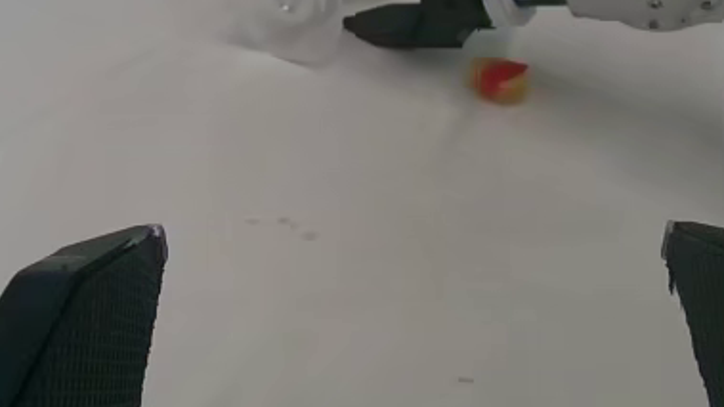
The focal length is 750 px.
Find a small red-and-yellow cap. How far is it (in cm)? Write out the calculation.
Pixel: (503, 81)
Opposite edges: (468, 81), (528, 81)
Span in pixels = 528 − 468 = 60 px
Actual span ≈ 3.1 cm
Depth = focal length × actual span / span in pixels = 750 × 3.1 / 60 = 38.8 cm
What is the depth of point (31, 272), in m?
0.077
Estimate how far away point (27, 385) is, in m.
0.063
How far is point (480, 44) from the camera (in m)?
0.427
